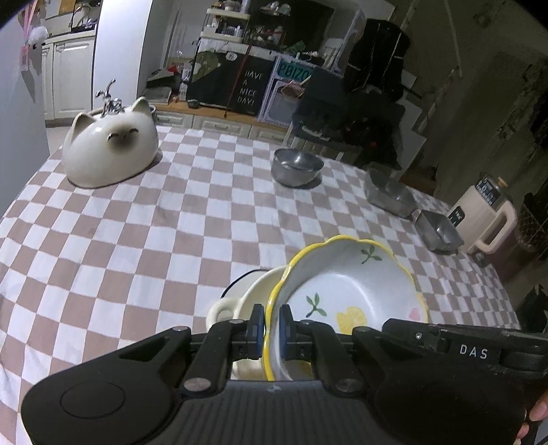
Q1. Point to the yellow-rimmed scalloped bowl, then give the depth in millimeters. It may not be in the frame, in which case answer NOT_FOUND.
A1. (346, 292), 197 mm

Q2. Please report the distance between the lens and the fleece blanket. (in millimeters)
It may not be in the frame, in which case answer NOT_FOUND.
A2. NOT_FOUND

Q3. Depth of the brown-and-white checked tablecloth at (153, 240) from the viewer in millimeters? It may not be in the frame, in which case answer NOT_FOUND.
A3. about 311 mm

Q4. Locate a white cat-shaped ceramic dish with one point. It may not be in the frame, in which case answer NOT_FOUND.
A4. (112, 154)

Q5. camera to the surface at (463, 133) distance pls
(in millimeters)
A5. about 2156 mm

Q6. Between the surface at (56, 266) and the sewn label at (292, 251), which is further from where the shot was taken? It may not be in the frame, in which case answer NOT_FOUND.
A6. NOT_FOUND

